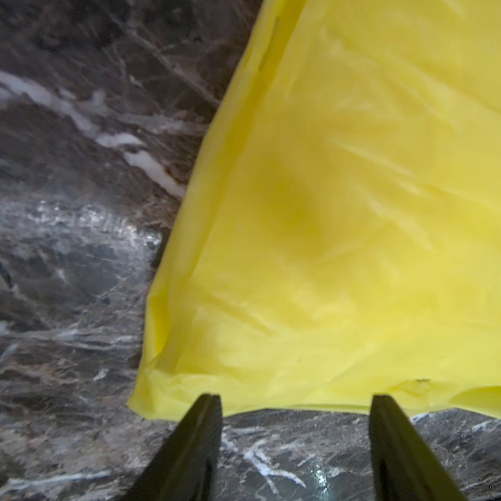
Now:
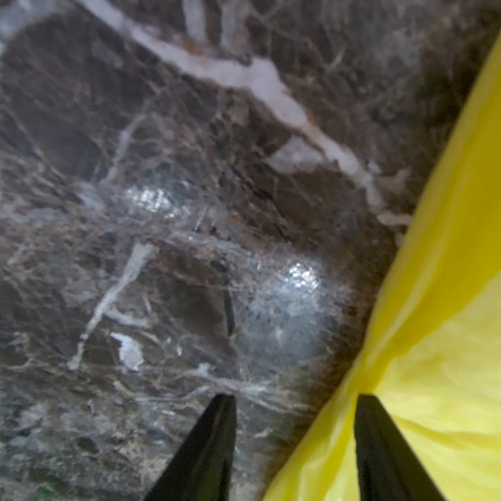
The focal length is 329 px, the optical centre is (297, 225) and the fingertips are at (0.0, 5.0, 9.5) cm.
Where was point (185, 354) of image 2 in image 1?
out of view
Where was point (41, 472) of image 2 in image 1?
out of view
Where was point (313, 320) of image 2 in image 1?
[89, 253]
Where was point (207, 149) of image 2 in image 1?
out of view
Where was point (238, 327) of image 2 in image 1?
[16, 277]
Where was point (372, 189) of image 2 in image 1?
[76, 115]
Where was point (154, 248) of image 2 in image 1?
out of view
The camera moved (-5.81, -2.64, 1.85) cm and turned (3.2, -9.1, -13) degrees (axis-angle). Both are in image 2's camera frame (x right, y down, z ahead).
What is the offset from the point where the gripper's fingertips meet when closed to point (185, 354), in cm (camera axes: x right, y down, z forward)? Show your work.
Same point in image 1: out of view, so can't triangulate
Depth by eye ≈ 10.6 cm
Right of the camera ≈ -3.6 cm
Down from the camera ≈ 3.9 cm
From the fingertips = (right, down, depth) - fingertips = (-3.6, 3.9, 10.6) - (0.0, 5.0, 9.5) = (-3.6, -1.1, 1.1) cm
Between the fingers? maybe
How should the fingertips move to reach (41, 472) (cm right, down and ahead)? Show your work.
Same point in image 1: out of view, so can't triangulate
Depth by eye ≈ 13.2 cm
Right of the camera ≈ -10.3 cm
Down from the camera ≈ 9.3 cm
From the fingertips = (right, down, depth) - fingertips = (-10.3, 9.3, 13.2) - (0.0, 5.0, 9.5) = (-10.3, 4.3, 3.7) cm
Between the fingers? no
